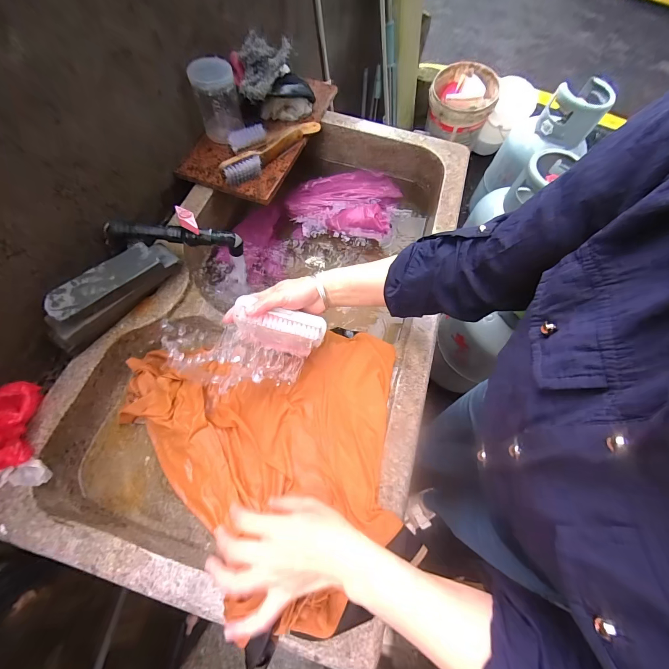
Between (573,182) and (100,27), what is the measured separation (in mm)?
601

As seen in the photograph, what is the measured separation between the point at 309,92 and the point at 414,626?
0.89 metres

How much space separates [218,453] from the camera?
1.531ft

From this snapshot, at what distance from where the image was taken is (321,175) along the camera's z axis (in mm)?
849

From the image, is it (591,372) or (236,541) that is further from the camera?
(236,541)

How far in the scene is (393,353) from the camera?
1.678ft

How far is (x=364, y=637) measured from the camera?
36.3 cm

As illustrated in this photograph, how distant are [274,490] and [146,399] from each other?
254 millimetres

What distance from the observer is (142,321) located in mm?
509

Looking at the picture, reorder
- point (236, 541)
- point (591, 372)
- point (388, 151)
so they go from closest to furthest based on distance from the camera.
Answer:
point (591, 372) < point (236, 541) < point (388, 151)

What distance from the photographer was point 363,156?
0.79 m

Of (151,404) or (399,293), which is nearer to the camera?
(399,293)

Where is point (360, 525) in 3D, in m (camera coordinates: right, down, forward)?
(0.033, 0.241, 0.394)

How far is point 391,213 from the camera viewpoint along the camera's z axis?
0.76 metres

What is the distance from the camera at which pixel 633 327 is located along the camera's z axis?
0.18 meters

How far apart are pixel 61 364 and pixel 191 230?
0.30 m

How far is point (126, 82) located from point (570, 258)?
63.2 cm

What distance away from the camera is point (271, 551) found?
0.30m

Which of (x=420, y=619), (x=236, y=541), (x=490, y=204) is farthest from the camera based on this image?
(x=490, y=204)

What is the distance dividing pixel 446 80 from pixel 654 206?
1.66 m

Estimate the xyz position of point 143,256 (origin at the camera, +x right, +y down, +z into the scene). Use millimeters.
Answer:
(-292, -119, 478)

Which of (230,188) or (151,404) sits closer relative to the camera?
(151,404)

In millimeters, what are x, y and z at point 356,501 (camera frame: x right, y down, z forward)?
(30, 225, 419)
